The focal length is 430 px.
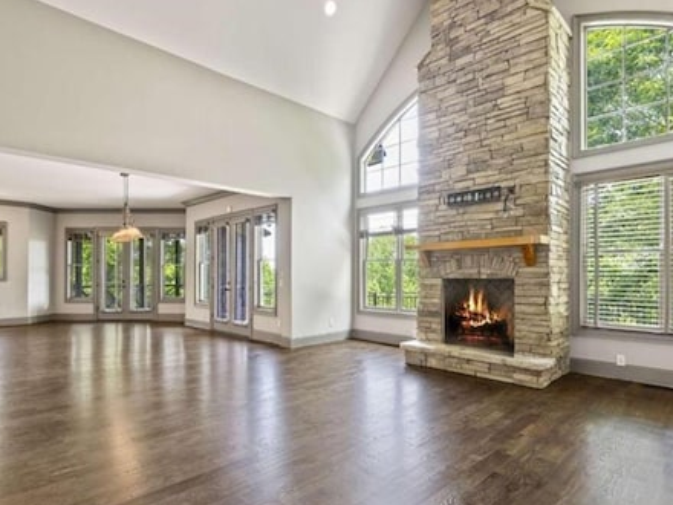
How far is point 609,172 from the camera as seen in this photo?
5.11m

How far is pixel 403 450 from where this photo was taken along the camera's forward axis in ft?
9.76

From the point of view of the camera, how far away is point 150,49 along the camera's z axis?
17.5ft

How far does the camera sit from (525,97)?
198 inches

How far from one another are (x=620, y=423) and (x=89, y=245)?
11.9 m

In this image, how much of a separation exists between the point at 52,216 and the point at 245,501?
11.4 meters

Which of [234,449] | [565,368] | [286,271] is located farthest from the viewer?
[286,271]

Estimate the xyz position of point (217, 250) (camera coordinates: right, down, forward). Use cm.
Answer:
(-254, -4, 920)

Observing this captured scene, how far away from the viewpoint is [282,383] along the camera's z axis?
479cm

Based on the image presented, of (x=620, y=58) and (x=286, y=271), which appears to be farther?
(x=286, y=271)

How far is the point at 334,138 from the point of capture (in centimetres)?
774

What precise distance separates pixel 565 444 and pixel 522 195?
2869 millimetres

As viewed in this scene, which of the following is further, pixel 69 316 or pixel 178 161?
pixel 69 316

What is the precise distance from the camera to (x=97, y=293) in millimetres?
11127

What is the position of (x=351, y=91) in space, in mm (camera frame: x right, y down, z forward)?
(256, -2790, 7448)

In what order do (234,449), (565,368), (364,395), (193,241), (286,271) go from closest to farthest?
(234,449), (364,395), (565,368), (286,271), (193,241)

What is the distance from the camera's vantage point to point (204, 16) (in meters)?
5.29

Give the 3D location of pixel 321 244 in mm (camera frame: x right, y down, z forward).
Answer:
(-250, -141, 7471)

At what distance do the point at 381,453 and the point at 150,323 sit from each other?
9.04 m

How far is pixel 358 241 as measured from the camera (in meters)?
7.93

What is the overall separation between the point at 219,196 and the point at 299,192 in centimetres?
268

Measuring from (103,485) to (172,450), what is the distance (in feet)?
1.76

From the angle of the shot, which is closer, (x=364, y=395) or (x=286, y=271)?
(x=364, y=395)
